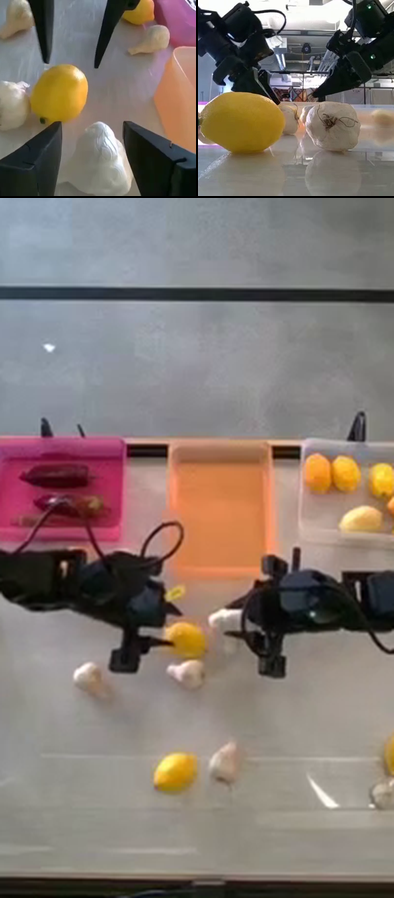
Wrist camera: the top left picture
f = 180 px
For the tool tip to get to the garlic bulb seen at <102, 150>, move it 0.6 cm right, 2.4 cm down and 1.0 cm forward.
